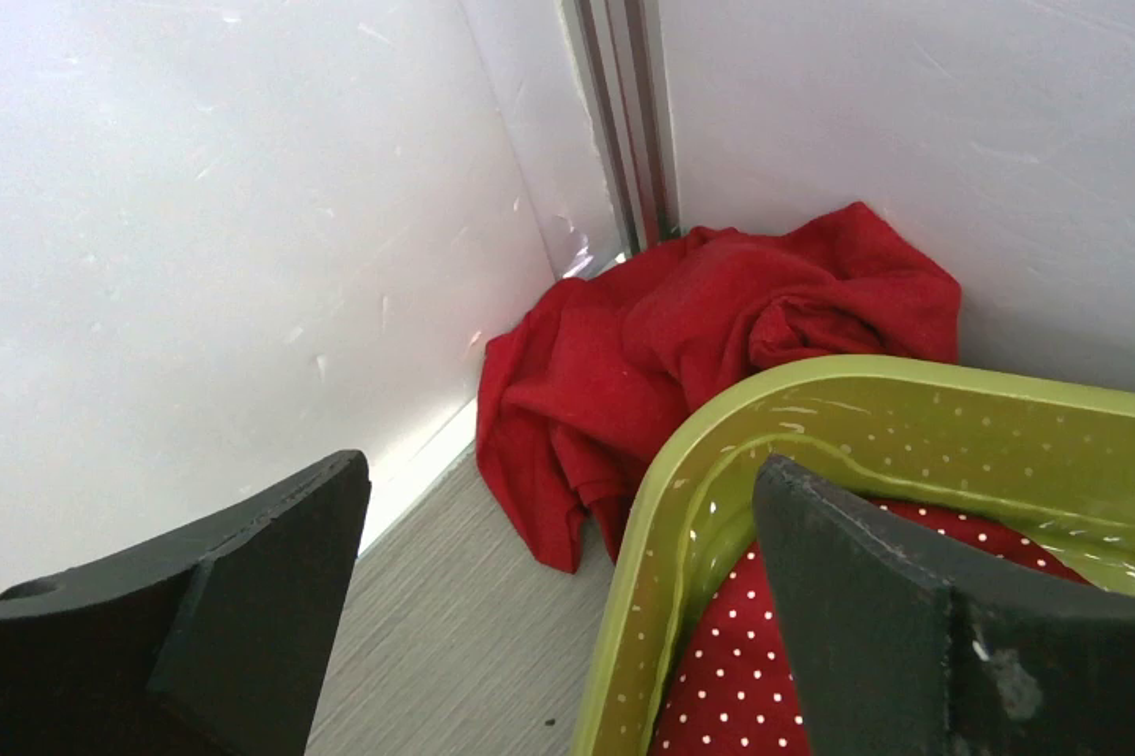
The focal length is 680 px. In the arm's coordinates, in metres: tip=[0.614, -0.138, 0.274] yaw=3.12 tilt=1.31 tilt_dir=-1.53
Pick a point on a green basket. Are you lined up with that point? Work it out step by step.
Green basket: at (1104, 468)
Spot straight below the gripper: (617, 545)
Error right in the picture ~ 0.168 m
Error up in the picture ~ 0.027 m
Picture right, in the arm's axes = (cos(yaw), sin(yaw)) = (cos(3.12), sin(3.12)) = (-1.000, 0.022)
Picture up, in the arm's axes = (-sin(yaw), cos(yaw)) = (-0.022, -1.000)
Move = error right * picture right + error up * picture up = 0.168 * (-1.000, 0.022) + 0.027 * (-0.022, -1.000) = (-0.169, -0.023) m
New position = tip + move = (0.614, -0.138) + (-0.169, -0.023) = (0.445, -0.161) m
Length of the move = sqrt((-0.169)**2 + (-0.023)**2) = 0.171 m
Lined up (within 0.02 m)? 0.171 >= 0.02, so no
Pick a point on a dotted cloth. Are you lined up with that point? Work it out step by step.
Dotted cloth: at (732, 707)
Spot straight below the gripper: (617, 545)
Error right in the picture ~ 0.030 m
Error up in the picture ~ -0.050 m
Picture right, in the arm's axes = (cos(yaw), sin(yaw)) = (cos(3.12), sin(3.12)) = (-1.000, 0.022)
Picture up, in the arm's axes = (-sin(yaw), cos(yaw)) = (-0.022, -1.000)
Move = error right * picture right + error up * picture up = 0.030 * (-1.000, 0.022) + (-0.050) * (-0.022, -1.000) = (-0.029, 0.051) m
New position = tip + move = (0.614, -0.138) + (-0.029, 0.051) = (0.585, -0.087) m
Length of the move = sqrt((-0.029)**2 + 0.051**2) = 0.059 m
Lined up (within 0.02 m)? 0.059 >= 0.02, so no
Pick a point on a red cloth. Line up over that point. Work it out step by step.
Red cloth: at (732, 303)
Spot straight below the gripper: (617, 545)
Error right in the picture ~ 0.047 m
Error up in the picture ~ 0.113 m
Picture right, in the arm's axes = (cos(yaw), sin(yaw)) = (cos(3.12), sin(3.12)) = (-1.000, 0.022)
Picture up, in the arm's axes = (-sin(yaw), cos(yaw)) = (-0.022, -1.000)
Move = error right * picture right + error up * picture up = 0.047 * (-1.000, 0.022) + 0.113 * (-0.022, -1.000) = (-0.049, -0.112) m
New position = tip + move = (0.614, -0.138) + (-0.049, -0.112) = (0.565, -0.250) m
Length of the move = sqrt((-0.049)**2 + (-0.112)**2) = 0.122 m
Lined up to begin with (within 0.02 m)? 0.122 >= 0.02, so no
